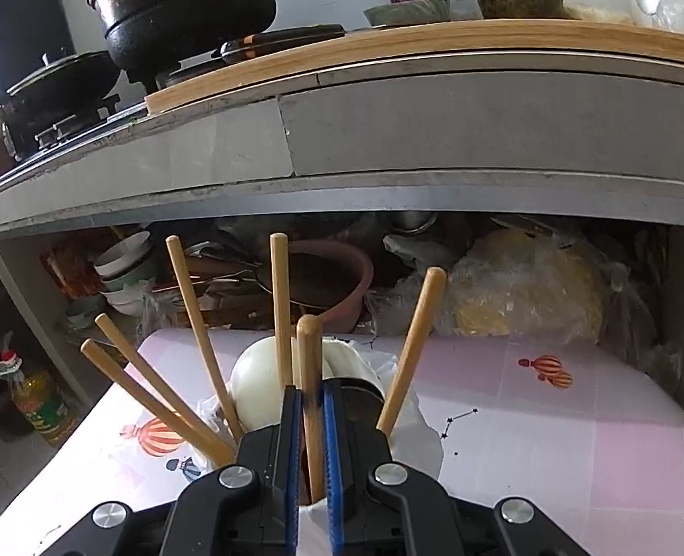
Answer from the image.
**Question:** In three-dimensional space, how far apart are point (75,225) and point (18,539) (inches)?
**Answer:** Somewhere around 17.2in.

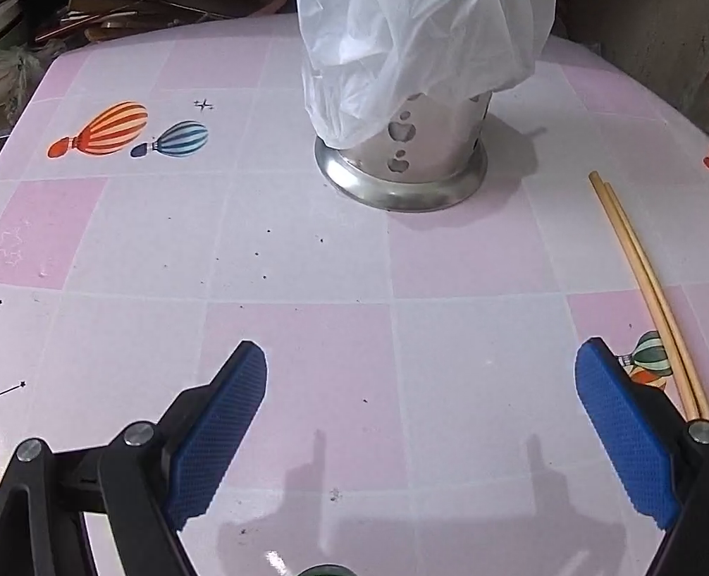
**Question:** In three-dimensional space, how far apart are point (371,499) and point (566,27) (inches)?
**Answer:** Somewhere around 28.6in.

